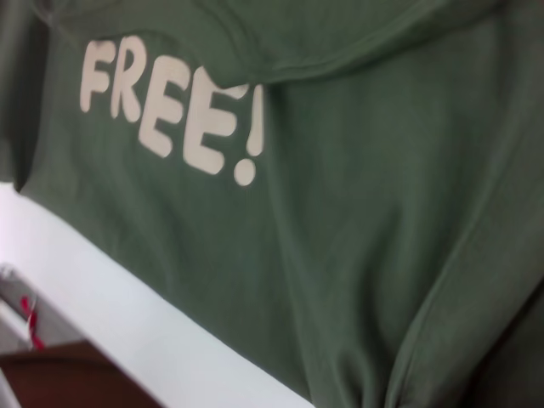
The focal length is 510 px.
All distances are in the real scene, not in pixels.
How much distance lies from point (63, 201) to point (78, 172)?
0.085ft

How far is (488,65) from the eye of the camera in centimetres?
19.3

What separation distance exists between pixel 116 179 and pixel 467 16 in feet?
0.767

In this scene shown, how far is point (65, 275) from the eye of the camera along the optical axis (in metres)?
0.382

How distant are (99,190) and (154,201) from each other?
0.189ft

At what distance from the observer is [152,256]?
1.025 ft

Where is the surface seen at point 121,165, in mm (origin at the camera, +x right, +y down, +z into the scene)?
(-101, -26, 335)

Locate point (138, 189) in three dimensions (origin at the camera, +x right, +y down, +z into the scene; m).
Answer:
(-0.086, -0.010, 0.323)

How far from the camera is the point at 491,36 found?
0.192 meters

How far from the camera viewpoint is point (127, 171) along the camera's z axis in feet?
1.087

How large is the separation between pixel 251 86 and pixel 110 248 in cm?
15.1

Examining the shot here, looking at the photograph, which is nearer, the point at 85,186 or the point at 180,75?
the point at 180,75

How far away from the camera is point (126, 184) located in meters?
0.330

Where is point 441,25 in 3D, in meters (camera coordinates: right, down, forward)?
(0.063, -0.069, 0.199)

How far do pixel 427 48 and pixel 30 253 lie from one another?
0.347m

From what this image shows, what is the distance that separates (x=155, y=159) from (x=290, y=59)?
0.375ft

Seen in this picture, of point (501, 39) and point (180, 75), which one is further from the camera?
point (180, 75)

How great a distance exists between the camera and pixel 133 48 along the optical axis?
32.5 centimetres

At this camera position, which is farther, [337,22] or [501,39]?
[337,22]

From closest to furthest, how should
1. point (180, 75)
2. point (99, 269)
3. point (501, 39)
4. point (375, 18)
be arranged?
point (501, 39) < point (375, 18) < point (180, 75) < point (99, 269)

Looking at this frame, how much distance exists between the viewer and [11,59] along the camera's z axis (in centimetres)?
43.0

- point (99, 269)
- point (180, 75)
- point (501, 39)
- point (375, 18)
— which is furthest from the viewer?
point (99, 269)

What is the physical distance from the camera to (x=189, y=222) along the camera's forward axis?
29.7cm
